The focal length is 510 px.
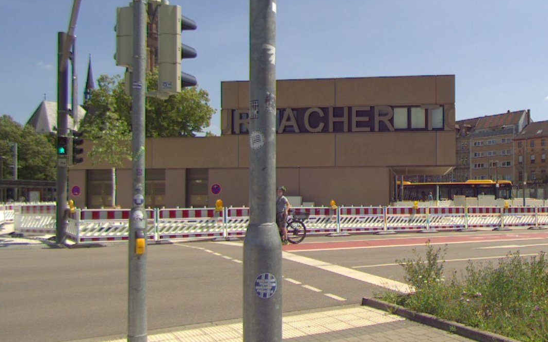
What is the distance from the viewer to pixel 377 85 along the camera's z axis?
2687 cm

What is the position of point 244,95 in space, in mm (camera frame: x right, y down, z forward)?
(-109, -290, 2083)

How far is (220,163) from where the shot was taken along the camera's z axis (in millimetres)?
29154

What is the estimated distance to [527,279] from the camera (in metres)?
6.45

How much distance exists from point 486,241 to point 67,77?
13.4 metres

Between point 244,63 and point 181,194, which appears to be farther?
point 181,194

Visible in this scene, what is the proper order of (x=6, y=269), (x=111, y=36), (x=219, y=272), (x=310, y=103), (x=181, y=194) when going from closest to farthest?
(x=111, y=36)
(x=219, y=272)
(x=6, y=269)
(x=310, y=103)
(x=181, y=194)

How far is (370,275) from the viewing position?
8895 millimetres

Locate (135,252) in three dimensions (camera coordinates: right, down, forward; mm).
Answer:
(-1205, 703, 4799)

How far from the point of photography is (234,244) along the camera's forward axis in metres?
13.8

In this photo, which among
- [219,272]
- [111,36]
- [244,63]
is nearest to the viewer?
[244,63]

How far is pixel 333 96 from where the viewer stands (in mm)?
27571

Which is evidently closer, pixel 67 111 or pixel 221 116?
pixel 67 111

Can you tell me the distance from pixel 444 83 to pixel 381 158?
5054 mm

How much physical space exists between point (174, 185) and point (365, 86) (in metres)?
11.8

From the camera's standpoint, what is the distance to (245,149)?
6.87ft

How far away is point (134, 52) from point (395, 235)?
12.5 m

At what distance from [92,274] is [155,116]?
236 feet

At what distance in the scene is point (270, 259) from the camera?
428 inches

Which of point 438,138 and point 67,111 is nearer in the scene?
point 67,111

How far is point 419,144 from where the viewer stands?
26.1 metres

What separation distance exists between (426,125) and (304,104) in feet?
22.3

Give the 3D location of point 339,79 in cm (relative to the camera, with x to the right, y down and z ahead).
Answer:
(360, -480, 2750)
